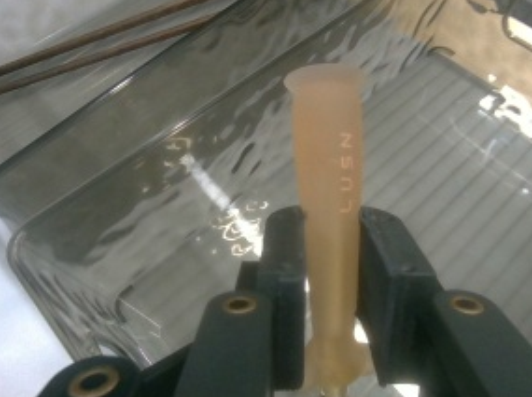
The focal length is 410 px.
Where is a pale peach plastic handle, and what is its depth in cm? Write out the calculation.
Location: (323, 86)
Edge pixels: (323, 66), (325, 386)
Span in pixels = √((325 − 323)² + (386 − 66)²) = 320 px
Real span ≈ 6.7 cm
Distance from the camera = focal length × real span ÷ span in pixels = 410 × 6.7 ÷ 320 = 8.6 cm
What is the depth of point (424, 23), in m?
0.24
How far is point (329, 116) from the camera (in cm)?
8.3
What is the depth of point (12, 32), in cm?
25.3
